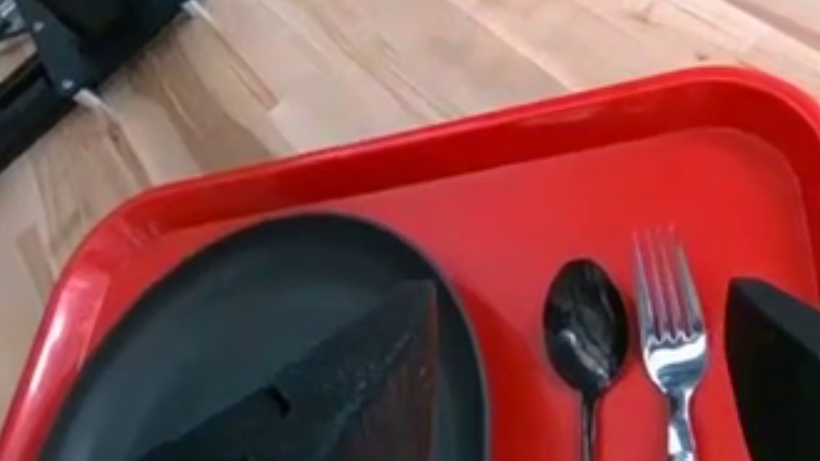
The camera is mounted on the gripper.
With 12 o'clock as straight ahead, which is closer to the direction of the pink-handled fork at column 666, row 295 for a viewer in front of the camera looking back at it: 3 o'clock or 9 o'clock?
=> 9 o'clock
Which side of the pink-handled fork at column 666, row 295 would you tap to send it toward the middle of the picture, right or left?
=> right
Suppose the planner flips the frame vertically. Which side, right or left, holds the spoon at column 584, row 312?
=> right
